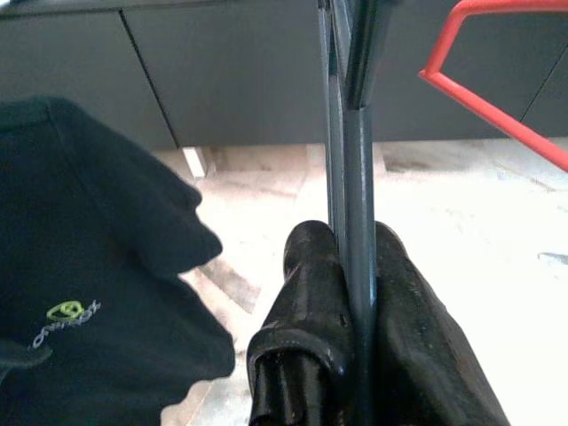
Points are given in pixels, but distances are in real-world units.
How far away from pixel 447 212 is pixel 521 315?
30.3 cm

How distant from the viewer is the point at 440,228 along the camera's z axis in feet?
3.139

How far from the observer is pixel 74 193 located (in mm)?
274

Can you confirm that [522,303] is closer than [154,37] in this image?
No

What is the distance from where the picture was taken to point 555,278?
2.803 feet

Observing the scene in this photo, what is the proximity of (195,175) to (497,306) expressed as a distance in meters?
0.886

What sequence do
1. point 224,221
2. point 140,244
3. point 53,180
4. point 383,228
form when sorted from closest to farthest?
point 383,228
point 53,180
point 140,244
point 224,221

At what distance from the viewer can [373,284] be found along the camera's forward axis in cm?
6.4

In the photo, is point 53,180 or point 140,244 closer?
point 53,180

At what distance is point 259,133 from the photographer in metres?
0.839

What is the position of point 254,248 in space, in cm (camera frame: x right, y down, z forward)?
(-8.2, 10.5, 96.5)

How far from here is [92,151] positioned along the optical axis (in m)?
0.273

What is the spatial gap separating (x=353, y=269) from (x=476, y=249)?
0.977 m

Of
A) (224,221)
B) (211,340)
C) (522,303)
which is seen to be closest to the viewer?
(211,340)

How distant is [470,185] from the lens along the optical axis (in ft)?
3.382

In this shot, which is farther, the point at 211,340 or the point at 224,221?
the point at 224,221

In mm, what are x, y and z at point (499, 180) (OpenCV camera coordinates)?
(618, -82, 1034)

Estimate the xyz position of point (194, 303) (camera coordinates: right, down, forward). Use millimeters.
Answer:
(-140, 147, 558)

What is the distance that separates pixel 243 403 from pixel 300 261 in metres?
0.784

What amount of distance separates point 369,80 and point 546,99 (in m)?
0.884

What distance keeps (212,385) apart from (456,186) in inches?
32.60

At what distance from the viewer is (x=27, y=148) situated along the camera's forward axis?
0.763 ft

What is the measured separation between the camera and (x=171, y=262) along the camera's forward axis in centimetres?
38.9
